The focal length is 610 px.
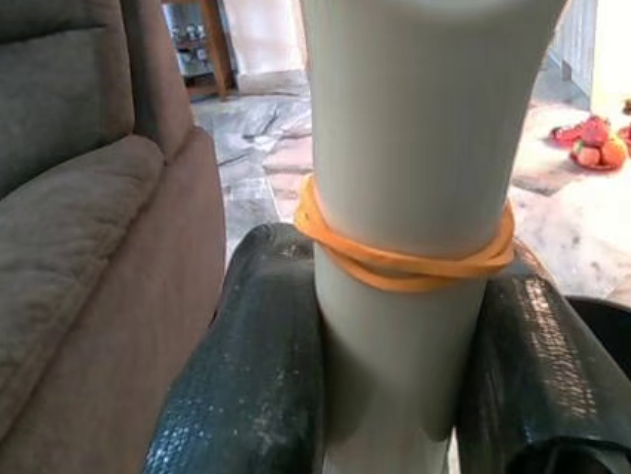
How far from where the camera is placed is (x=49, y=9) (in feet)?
3.071

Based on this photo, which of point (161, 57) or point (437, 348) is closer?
point (437, 348)

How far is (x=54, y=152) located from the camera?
96.8 centimetres

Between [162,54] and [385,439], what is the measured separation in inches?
42.64

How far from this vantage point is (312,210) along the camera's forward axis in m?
0.066

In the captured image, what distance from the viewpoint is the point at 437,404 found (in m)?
0.080

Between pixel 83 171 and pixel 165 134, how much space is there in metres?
0.192

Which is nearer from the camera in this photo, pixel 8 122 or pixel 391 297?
pixel 391 297

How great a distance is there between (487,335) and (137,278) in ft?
2.909

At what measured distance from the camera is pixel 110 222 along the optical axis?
0.881 metres

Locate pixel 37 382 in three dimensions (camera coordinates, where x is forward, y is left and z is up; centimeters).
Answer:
(65.9, 29.3, -15.3)

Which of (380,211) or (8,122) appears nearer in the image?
(380,211)

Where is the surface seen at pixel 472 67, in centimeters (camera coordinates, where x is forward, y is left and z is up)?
(8.0, -2.1, 2.3)

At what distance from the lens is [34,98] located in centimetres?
96.1

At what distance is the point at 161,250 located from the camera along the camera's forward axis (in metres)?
0.985

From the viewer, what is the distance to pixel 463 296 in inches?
2.65

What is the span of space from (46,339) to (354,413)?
670 mm
